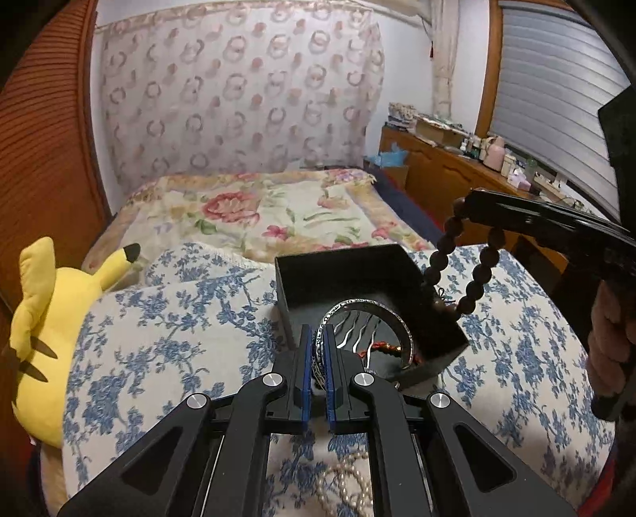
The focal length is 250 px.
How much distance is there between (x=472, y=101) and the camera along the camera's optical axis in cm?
131.0

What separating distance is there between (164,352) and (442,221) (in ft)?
5.653

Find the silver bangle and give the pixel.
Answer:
(370, 314)

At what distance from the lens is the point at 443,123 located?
132.5 centimetres

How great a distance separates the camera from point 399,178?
5.693 ft

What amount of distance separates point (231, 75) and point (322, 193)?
1.261 metres

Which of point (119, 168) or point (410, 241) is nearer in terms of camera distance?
point (410, 241)

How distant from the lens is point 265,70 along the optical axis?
1341 mm

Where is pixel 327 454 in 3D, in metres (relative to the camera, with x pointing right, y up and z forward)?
(0.007, -0.134, 0.142)

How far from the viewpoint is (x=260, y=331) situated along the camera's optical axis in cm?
21.9

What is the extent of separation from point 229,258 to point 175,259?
0.533 ft

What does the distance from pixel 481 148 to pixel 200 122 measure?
82.24 inches

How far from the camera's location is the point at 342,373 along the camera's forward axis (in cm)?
8.5

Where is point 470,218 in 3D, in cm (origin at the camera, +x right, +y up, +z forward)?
(8.7, 2.9, 11.7)

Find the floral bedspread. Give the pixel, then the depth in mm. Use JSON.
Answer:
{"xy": [258, 214], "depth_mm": 924}

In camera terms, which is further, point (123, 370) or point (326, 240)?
point (326, 240)

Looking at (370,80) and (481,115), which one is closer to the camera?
(481,115)

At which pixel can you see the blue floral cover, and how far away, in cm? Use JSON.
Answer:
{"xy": [159, 350], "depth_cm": 18.7}

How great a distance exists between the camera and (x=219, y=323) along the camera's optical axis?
220 millimetres

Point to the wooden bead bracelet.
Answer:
(461, 274)

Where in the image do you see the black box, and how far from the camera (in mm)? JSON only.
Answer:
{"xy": [358, 274], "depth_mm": 247}

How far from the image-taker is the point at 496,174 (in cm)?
116.7

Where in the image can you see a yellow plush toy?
(44, 330)
